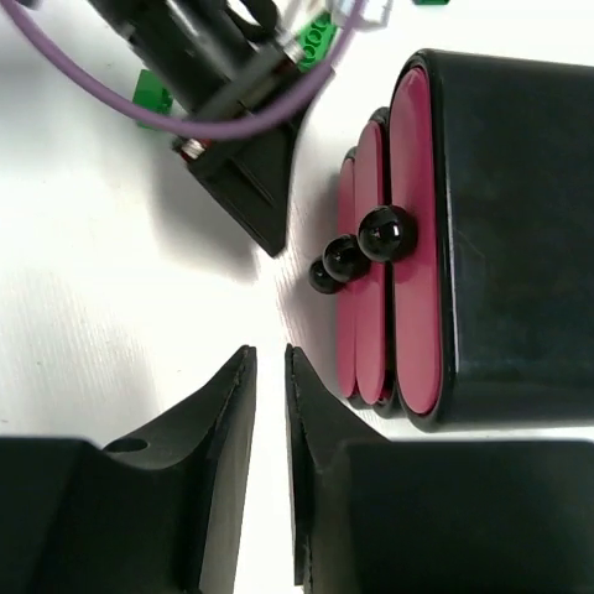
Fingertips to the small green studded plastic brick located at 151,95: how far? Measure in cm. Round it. 29 cm
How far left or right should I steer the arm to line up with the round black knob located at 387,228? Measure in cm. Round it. 5 cm right
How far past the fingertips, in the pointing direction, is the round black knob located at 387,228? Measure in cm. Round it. 10 cm
